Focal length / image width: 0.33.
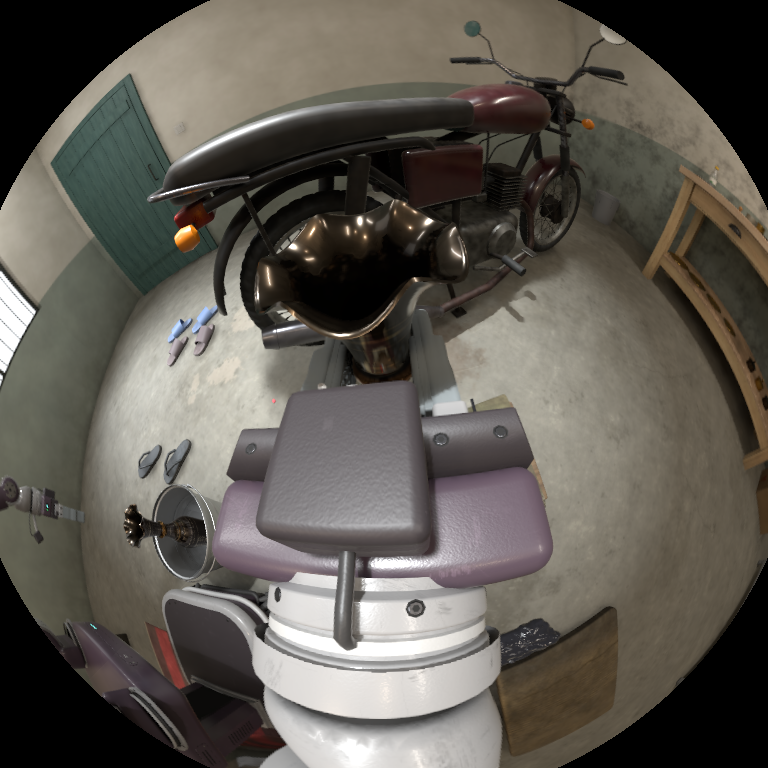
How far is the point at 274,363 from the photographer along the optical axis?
979mm

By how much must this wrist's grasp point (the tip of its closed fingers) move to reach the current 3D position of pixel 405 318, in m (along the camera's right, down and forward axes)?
(0.010, 0.005, -0.056)

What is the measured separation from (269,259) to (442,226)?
2.91 inches

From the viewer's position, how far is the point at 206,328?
110.8cm

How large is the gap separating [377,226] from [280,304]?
2.78 inches

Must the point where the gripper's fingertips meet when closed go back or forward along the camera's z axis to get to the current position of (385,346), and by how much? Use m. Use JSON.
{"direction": "back", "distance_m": 0.043}

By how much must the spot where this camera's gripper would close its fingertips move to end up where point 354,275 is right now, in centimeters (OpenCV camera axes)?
(-1.3, -2.4, -3.4)

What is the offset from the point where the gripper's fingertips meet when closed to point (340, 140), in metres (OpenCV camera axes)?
(-0.084, -0.446, 0.175)

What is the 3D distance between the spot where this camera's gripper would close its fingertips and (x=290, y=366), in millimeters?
884

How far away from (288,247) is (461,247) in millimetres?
80

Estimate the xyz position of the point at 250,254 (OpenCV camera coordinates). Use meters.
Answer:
(-0.340, -0.329, 0.527)

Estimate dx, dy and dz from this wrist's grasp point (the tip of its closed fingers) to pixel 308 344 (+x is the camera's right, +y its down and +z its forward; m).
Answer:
(-0.266, -0.109, 0.713)

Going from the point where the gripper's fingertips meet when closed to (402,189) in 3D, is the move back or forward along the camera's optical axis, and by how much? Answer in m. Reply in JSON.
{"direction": "forward", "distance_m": 0.337}

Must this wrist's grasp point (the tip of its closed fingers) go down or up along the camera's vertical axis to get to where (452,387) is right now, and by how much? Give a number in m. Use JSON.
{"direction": "down", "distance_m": 0.033}

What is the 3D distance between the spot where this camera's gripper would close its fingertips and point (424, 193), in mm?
586

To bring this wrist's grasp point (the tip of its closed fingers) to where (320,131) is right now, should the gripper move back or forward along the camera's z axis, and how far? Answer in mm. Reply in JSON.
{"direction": "forward", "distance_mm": 138}

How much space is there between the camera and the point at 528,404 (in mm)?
749

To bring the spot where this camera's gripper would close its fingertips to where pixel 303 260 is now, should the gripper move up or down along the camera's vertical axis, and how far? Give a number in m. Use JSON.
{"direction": "up", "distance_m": 0.026}

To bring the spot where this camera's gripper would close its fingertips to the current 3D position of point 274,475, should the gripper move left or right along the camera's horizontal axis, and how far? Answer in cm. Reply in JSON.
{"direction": "left", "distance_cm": 1.9}

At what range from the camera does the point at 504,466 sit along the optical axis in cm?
6.0
